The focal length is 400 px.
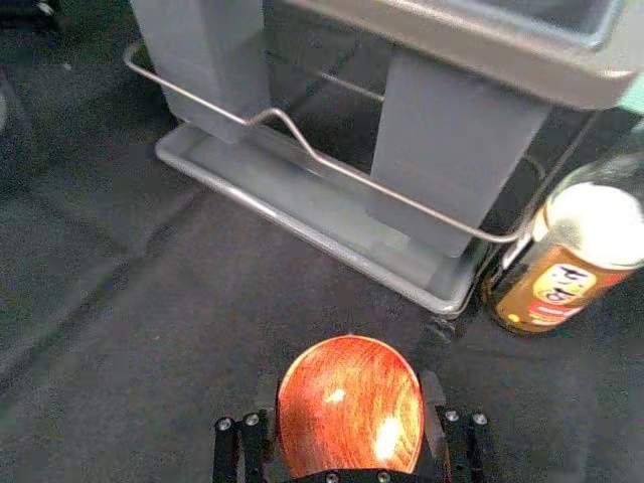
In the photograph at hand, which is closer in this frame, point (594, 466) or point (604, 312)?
point (594, 466)

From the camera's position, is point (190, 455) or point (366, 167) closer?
point (190, 455)

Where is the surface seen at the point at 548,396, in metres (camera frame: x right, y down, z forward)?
(0.126, 0.085, 0.217)

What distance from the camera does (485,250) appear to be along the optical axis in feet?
0.798

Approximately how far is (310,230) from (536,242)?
125 millimetres

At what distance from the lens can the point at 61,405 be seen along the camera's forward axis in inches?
8.29

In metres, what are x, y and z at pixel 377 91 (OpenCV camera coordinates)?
(0.051, -0.138, 0.360)

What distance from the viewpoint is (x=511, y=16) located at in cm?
11.6

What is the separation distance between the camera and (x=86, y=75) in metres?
0.356

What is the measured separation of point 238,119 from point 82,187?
0.152 metres

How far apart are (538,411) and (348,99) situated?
277mm

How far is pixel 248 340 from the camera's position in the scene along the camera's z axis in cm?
22.9

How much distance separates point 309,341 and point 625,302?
0.652ft

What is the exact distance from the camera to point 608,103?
4.43 inches

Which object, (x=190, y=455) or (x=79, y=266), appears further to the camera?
(x=79, y=266)

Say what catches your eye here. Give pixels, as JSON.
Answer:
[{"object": "spoon bowl", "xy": [350, 401]}]

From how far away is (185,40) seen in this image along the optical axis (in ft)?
0.663

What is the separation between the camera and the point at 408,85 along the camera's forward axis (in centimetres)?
15.1
